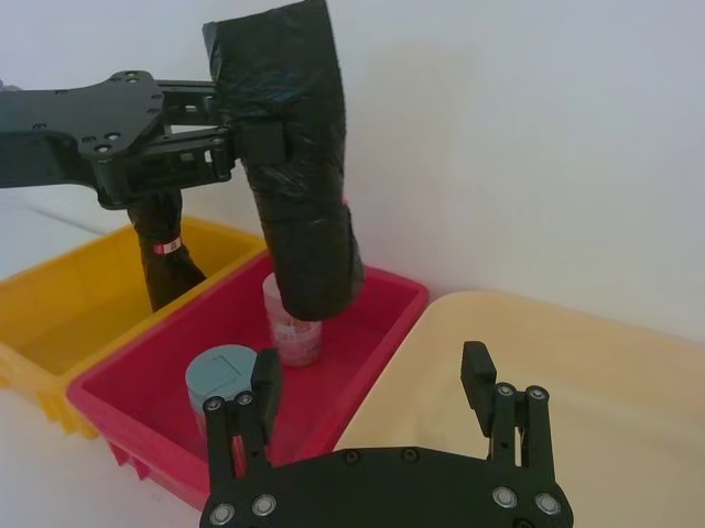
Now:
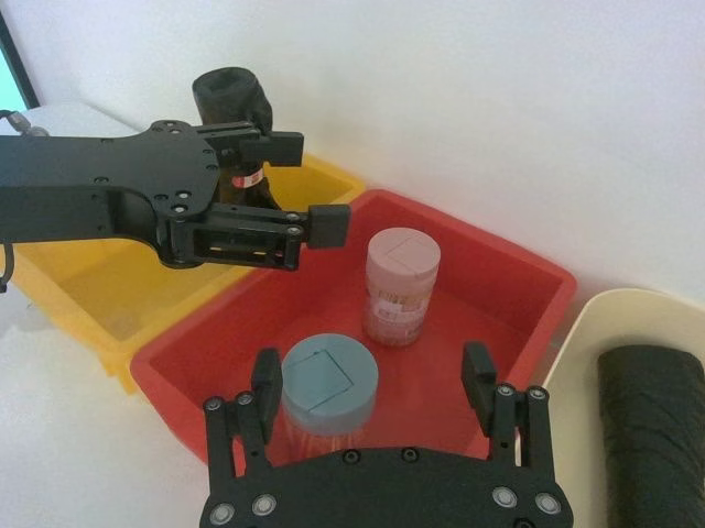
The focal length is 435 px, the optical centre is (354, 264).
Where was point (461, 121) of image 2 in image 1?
hidden
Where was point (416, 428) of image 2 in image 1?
[315, 423]
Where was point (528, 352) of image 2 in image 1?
[385, 342]
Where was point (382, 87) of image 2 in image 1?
hidden
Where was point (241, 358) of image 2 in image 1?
[167, 389]
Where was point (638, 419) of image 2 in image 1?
hidden
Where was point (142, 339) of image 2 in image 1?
[76, 372]
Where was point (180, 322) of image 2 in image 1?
[108, 356]
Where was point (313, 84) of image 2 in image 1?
hidden
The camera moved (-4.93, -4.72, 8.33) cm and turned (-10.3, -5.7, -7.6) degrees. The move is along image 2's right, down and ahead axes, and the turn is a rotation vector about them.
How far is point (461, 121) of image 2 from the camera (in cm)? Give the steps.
In image 1: hidden, so can't triangulate
Estimated depth ≈ 31.7 cm
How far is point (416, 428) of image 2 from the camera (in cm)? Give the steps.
In image 1: (315, 423)
Lens distortion: small
Without the rotation = (315, 423) rotated by (10.3, 5.7, 7.6) degrees = (345, 335)
Parallax in y = 335 - 428 = -93 px
Pixels from centre = 335 - 264 = 71 px
Depth = (focal length * move down - pixels from centre * move ahead) / parallax = (435 * (-4.72) - 71 * 8.33) / (-93) = (-2053.2 - 591.43) / (-93) = -2644.63 / (-93) = 28.4 cm
